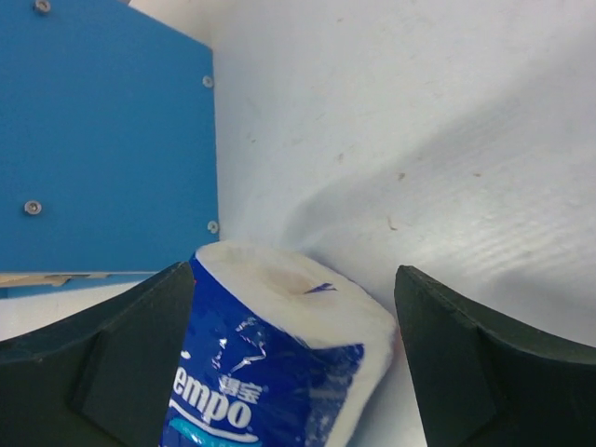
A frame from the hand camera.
Compare the depth of the surface at (328, 225) and the surface at (262, 258); which is closer to the camera?
A: the surface at (262, 258) B: the surface at (328, 225)
A
What's the depth of the surface at (126, 145) in this frame?
A: 45 centimetres B: 28 centimetres C: 73 centimetres D: 119 centimetres
B
At what distance from the camera does the surface at (577, 264) appear?
A: 10 centimetres B: 57 centimetres C: 18 centimetres D: 32 centimetres
C
Pick the nearer of the surface at (548, 52) and the surface at (422, 93).
A: the surface at (548, 52) B: the surface at (422, 93)
A
